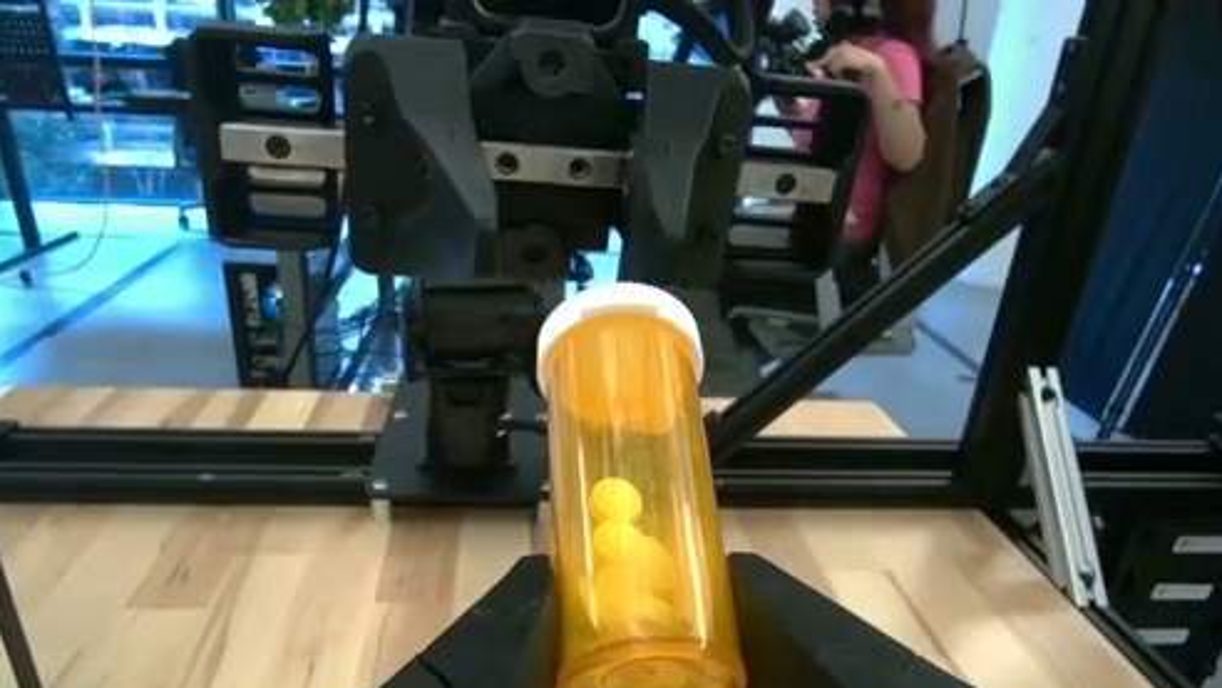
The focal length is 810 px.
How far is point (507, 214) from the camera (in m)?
0.236
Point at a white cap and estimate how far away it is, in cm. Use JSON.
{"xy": [612, 299], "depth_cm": 12.0}
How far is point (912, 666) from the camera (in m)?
0.073
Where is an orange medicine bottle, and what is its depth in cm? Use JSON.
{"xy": [649, 654], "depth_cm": 8.8}
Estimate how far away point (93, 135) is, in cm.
355.1
